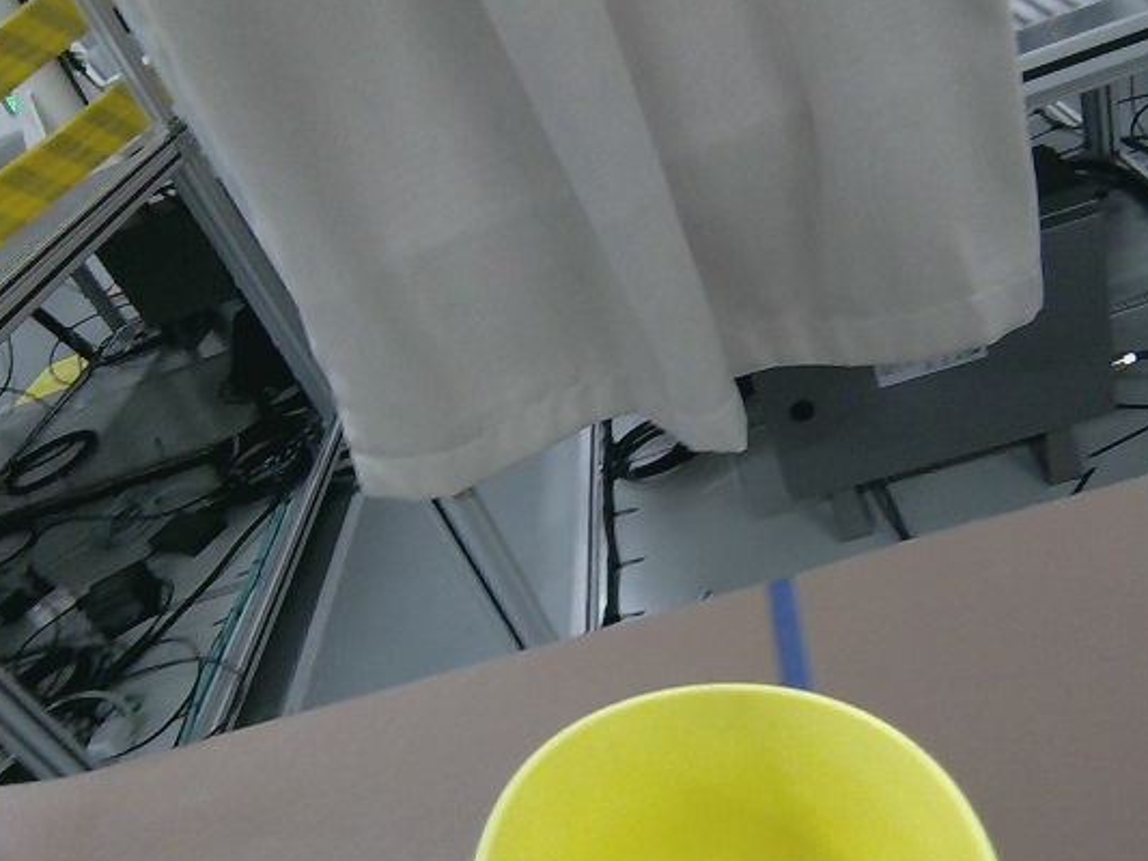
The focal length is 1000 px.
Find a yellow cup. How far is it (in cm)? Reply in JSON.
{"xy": [720, 836], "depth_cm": 18.6}
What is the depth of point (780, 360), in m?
1.022
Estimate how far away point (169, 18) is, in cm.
76.7
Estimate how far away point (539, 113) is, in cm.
77.5
